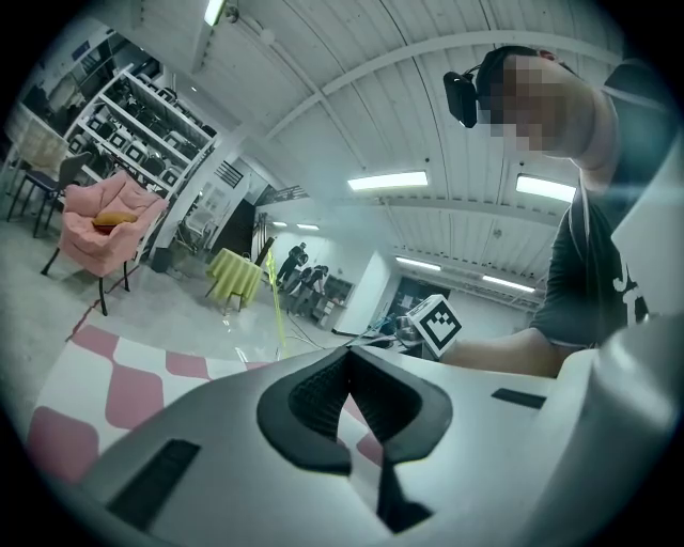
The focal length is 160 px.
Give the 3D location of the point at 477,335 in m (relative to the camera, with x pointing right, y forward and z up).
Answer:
(3.833, 3.679, -1.859)

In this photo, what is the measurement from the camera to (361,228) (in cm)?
442.0

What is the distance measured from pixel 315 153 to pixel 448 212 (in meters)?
2.429

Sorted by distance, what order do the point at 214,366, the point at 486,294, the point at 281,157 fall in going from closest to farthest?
1. the point at 214,366
2. the point at 281,157
3. the point at 486,294

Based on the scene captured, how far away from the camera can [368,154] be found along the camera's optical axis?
207.4 cm

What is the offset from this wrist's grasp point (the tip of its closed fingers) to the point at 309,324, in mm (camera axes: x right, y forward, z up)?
(-772, 3345, -1126)

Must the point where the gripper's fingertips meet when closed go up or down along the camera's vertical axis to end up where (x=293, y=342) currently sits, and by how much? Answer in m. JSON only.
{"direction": "down", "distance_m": 0.956}

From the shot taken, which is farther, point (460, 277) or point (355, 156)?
point (460, 277)

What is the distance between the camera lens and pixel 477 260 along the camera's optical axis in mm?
3052

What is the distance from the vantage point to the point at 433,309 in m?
0.206

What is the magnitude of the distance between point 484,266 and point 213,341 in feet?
16.151

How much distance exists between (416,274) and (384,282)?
49.76 inches

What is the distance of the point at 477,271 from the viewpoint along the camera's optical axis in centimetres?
318.0

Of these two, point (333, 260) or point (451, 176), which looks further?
point (333, 260)

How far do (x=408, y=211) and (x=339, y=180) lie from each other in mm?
1470

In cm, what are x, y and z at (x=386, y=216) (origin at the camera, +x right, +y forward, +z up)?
(93.3, 336.6, 121.0)

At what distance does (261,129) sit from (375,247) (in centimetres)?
351.2

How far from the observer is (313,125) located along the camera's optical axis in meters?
1.900

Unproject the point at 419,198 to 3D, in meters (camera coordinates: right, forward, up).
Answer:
(1.266, 2.420, 1.229)

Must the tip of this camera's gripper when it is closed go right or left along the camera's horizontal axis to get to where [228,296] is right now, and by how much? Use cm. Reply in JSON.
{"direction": "left", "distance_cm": 134.5}

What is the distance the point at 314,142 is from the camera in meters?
2.234

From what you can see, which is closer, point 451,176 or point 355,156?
point 451,176

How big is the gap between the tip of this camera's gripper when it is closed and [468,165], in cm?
242.8

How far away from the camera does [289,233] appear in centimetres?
622.8

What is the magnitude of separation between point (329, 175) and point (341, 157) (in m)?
0.618

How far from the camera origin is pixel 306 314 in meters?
3.946

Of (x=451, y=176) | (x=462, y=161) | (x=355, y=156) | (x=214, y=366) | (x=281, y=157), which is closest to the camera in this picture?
(x=214, y=366)
